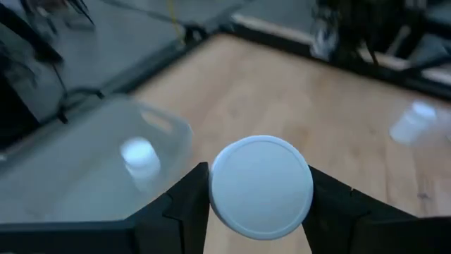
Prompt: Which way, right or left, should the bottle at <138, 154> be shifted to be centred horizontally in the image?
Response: right

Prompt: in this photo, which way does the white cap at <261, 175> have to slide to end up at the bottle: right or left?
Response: left

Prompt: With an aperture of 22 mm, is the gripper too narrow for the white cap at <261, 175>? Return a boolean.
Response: True

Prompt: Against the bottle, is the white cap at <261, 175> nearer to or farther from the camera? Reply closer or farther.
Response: closer

